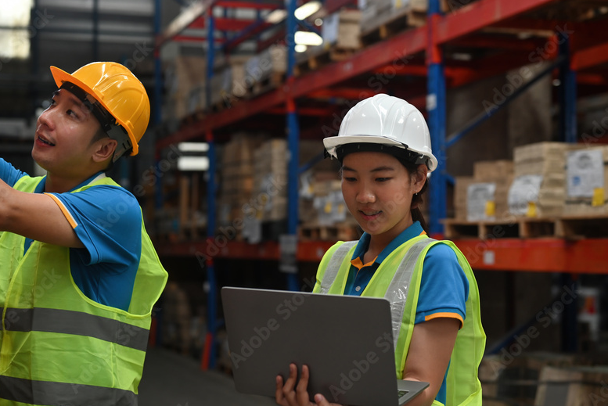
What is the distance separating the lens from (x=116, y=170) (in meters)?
16.8

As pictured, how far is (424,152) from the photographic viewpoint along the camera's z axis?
2095mm

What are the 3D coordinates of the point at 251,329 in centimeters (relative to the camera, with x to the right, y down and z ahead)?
(-13, 32, 188)

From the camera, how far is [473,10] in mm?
5737

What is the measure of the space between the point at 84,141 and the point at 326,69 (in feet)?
19.9

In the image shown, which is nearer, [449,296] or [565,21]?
[449,296]

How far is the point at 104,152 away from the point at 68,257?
0.35 metres

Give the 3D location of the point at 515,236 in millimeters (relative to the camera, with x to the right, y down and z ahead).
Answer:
(1689, 269, 6023)

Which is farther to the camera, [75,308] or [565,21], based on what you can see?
[565,21]

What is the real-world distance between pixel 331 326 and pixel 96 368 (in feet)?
2.53

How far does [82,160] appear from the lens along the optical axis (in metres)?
2.24

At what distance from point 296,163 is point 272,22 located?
4.05m

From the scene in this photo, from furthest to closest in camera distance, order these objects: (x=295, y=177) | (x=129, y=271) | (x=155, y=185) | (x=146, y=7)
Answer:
(x=146, y=7)
(x=155, y=185)
(x=295, y=177)
(x=129, y=271)

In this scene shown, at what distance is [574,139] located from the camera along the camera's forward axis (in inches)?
253

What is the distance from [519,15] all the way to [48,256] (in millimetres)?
4432

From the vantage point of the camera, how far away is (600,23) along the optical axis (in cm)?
617

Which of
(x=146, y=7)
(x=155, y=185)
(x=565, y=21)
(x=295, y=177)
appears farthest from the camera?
(x=146, y=7)

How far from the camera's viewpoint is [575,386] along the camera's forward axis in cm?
514

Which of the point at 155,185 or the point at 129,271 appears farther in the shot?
the point at 155,185

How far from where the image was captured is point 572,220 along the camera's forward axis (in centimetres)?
507

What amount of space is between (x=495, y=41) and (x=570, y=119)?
954 millimetres

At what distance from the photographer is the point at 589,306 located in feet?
44.5

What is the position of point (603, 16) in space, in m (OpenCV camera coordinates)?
(2.42, -1.50, 6.11)
